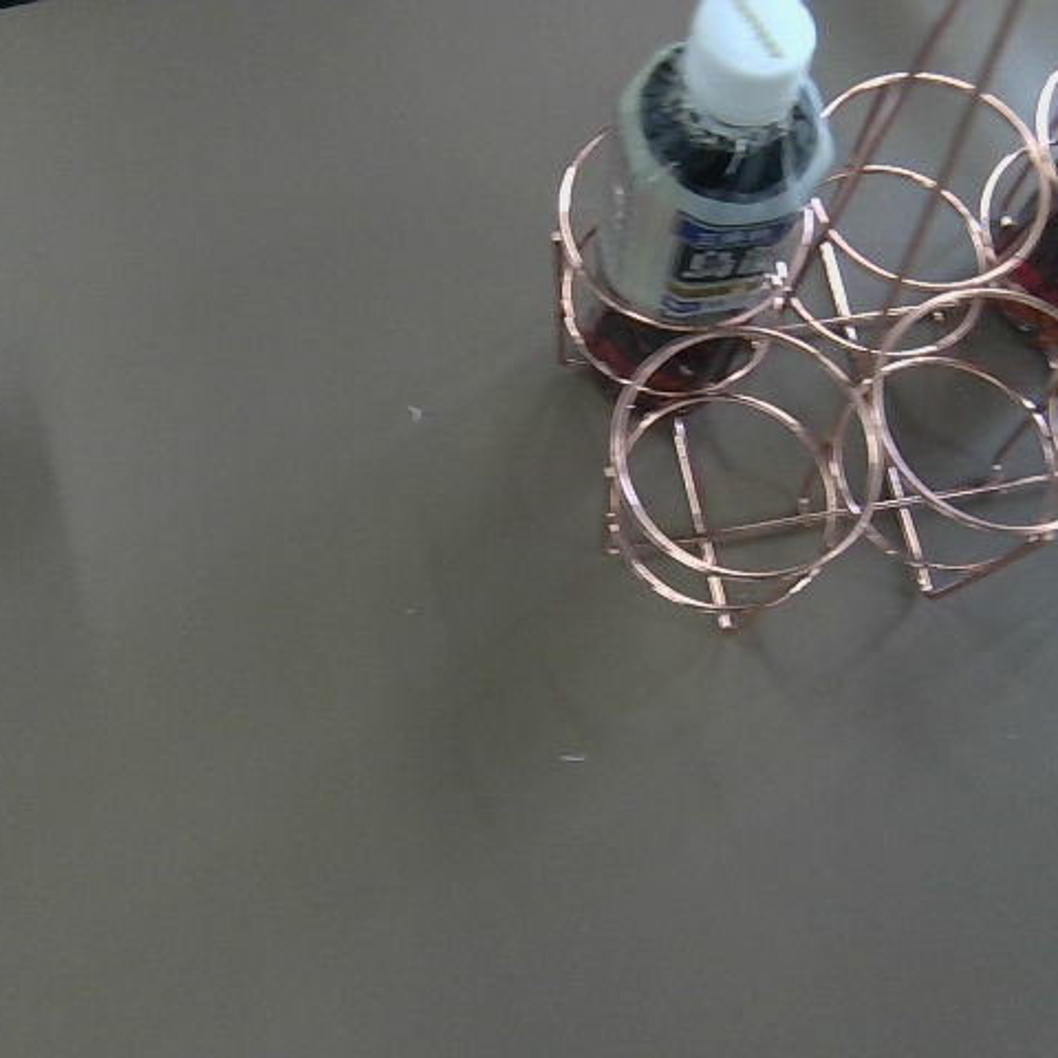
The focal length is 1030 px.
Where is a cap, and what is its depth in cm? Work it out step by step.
Position in the image: (746, 60)
Edge pixels: (682, 62), (810, 62)
Size in the image = 810 − 682 = 128 px
Actual size ≈ 3.1 cm
Depth = focal length × actual size ÷ size in the image = 1030 × 3.1 ÷ 128 = 24.9 cm
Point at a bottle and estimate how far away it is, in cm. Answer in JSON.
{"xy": [721, 137], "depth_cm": 27.0}
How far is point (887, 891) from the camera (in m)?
0.403
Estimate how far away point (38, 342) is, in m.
0.451
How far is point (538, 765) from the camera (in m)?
0.411
